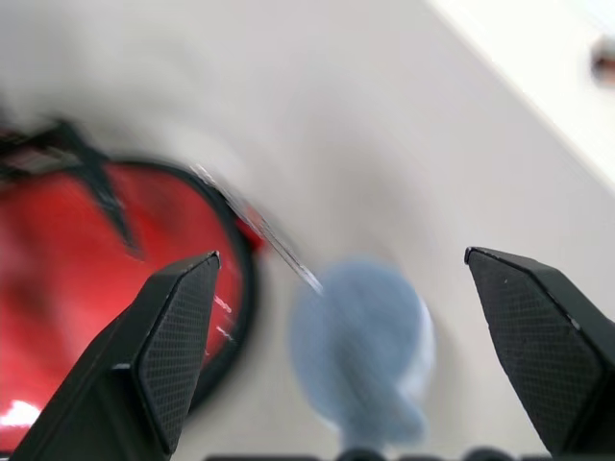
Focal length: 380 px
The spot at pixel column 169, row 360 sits 71 mm from the camera.
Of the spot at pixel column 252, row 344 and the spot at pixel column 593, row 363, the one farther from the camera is the spot at pixel column 252, row 344.
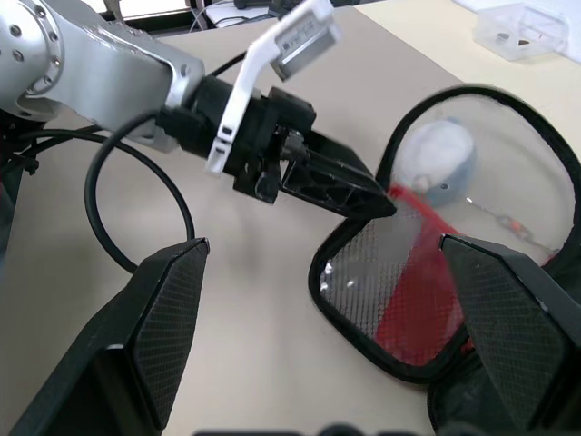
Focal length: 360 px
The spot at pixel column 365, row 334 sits 253 mm from the camera.
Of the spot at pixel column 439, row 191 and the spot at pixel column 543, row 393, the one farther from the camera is the spot at pixel column 439, row 191.
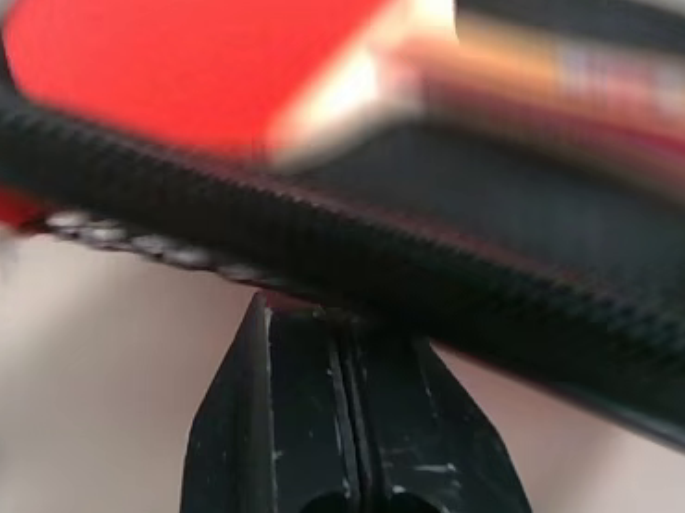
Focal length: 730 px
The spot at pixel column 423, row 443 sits 66 mm from the camera.
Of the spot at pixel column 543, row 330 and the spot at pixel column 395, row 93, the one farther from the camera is the spot at pixel column 395, row 93.
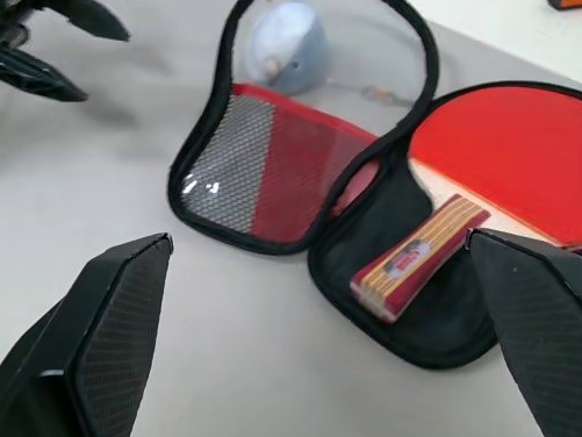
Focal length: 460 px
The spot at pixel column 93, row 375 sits 63 mm from the camera.
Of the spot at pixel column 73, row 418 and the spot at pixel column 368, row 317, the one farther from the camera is the spot at pixel column 368, row 317.
